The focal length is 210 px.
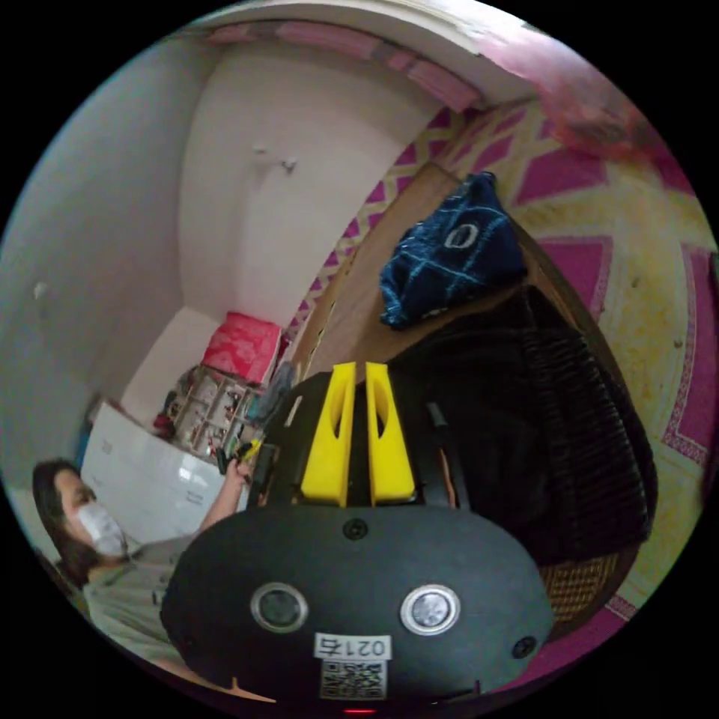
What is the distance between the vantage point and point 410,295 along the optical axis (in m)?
0.431

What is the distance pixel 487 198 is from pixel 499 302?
0.235 meters

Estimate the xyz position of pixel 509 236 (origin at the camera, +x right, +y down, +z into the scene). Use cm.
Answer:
(24.5, -19.8, 24.7)

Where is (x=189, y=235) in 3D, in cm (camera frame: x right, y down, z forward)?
(-229.8, -174.5, 207.3)

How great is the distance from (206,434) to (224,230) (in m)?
2.883

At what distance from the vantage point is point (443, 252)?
375 mm

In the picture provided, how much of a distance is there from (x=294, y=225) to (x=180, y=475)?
127.22 inches

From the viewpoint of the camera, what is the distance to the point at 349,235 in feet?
6.432

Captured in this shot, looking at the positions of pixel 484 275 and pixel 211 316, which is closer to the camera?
pixel 484 275

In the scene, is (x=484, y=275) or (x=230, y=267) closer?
(x=484, y=275)

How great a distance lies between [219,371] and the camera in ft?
9.597

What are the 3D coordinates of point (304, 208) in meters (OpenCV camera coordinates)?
(-0.517, -1.553, 1.790)

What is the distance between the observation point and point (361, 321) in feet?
2.656

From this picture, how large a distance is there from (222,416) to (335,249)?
2901 mm

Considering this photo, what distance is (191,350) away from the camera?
9.877 feet

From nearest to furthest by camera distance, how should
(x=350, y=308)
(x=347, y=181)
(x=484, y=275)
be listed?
(x=484, y=275) < (x=350, y=308) < (x=347, y=181)

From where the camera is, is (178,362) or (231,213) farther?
(178,362)

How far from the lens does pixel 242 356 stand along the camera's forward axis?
3.008 metres

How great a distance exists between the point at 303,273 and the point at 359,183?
4.210ft

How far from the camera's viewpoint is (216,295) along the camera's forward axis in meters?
2.925

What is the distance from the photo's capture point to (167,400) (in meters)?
2.494

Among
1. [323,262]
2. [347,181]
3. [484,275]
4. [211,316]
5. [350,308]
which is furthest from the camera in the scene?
[211,316]

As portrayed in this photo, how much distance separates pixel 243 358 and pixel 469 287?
3.311 m
